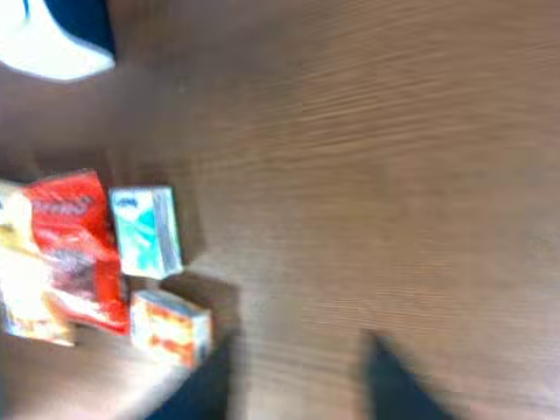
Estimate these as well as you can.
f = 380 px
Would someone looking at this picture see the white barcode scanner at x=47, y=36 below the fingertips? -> No.
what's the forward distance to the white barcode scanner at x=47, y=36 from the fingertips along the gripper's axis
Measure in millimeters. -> 232mm.
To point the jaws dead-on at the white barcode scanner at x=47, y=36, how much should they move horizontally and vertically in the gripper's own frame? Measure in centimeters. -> 18.8cm left, 7.2cm up.
